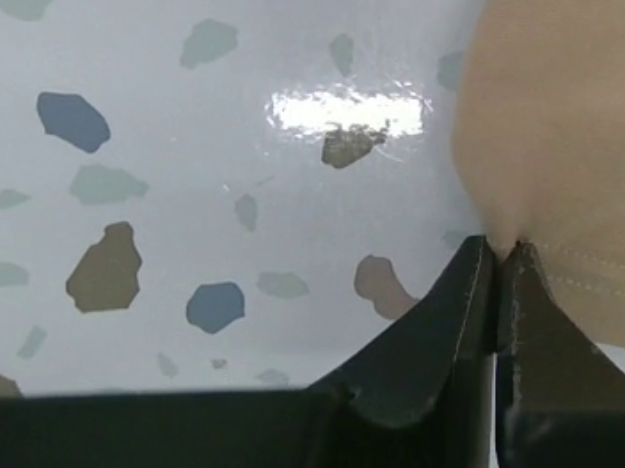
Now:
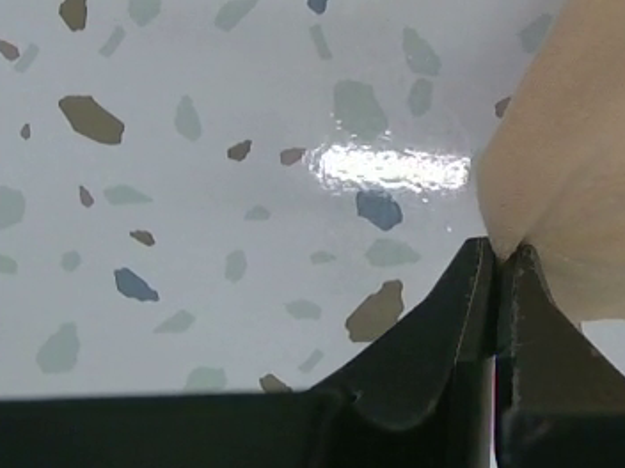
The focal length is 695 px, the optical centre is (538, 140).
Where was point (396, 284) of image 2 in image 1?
[123, 228]
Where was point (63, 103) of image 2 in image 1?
out of view
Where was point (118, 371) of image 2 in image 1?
out of view
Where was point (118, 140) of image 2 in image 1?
out of view
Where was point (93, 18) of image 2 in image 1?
out of view
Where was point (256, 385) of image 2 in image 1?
out of view
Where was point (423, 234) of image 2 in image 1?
[145, 154]
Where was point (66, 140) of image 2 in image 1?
out of view
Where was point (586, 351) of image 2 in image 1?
on the gripper
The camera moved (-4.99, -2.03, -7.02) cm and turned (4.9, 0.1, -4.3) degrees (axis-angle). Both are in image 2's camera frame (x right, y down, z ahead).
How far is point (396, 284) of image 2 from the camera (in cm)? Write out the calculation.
Same point in image 1: (123, 228)
Lens distortion: small
Corrected for the turn = (123, 228) rotated by (-4.9, -0.1, 4.3) degrees = (108, 257)
Parallax in x = 108 - 396 = -288 px
Pixels from centre = 108 - 538 = -430 px
Depth = (focal length · move right - pixels from centre · move ahead) / parallax = (695 · (-4.99) - (-430) · (-7.02)) / (-288) = (-3468.05 - 3018.6) / (-288) = -6486.65 / (-288) = 22.5 cm
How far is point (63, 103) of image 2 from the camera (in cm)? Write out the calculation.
Same point in image 1: out of view, so can't triangulate
Estimated depth ≈ 21.2 cm
